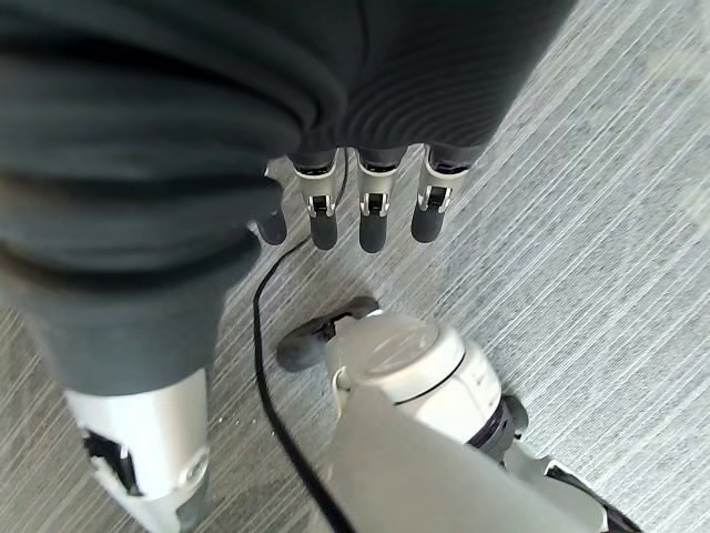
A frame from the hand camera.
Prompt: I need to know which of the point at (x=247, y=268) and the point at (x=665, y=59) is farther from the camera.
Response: the point at (x=665, y=59)

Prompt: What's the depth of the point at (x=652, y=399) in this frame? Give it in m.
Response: approximately 0.578m

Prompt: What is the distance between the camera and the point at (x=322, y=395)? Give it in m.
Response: approximately 0.585m

